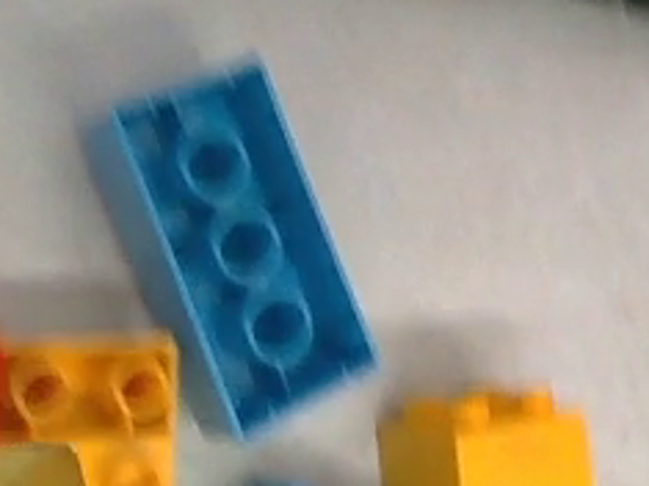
If the yellow lego located at (484, 473) tows the light blue brick located at (202, 183) behind it, which way is the pair heading in the image, right or left?
1) left 2) right
2)
In standard image pixel coordinates, would the check x(the yellow lego located at (484, 473)) > x(the light blue brick located at (202, 183)) pass?
1) yes 2) no
1)
Suppose the photo is turned upside down. Does the yellow lego located at (484, 473) end up nearer the top than the light blue brick located at (202, 183)?
1) no 2) yes
2)
If you read the image row by row starting at the top edge, which of the yellow lego located at (484, 473) or the light blue brick located at (202, 183) comes up first?
1) the yellow lego 2) the light blue brick
2)
